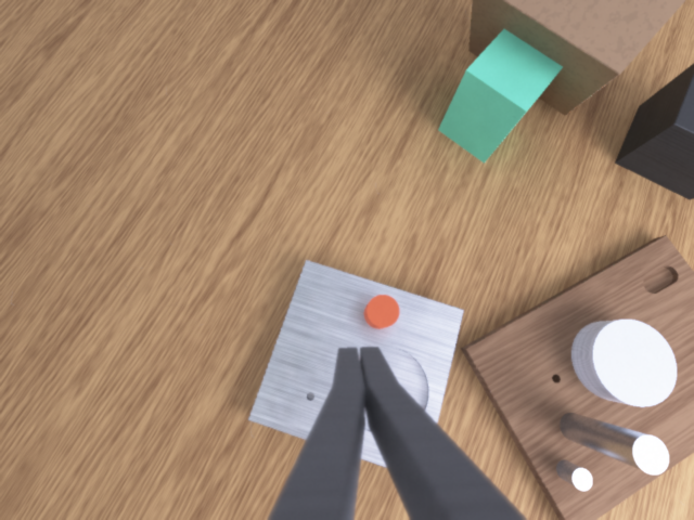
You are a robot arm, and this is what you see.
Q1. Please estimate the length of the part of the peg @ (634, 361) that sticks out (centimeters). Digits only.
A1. 2.0

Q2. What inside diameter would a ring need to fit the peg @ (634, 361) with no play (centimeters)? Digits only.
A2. 5.2

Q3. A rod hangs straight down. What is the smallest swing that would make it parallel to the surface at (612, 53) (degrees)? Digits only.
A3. 59

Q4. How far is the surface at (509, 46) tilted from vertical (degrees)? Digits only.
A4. 90

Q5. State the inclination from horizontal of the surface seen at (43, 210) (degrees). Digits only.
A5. 0

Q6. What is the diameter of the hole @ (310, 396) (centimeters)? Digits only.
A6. 0.5

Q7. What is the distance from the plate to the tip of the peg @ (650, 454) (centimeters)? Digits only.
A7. 5.6

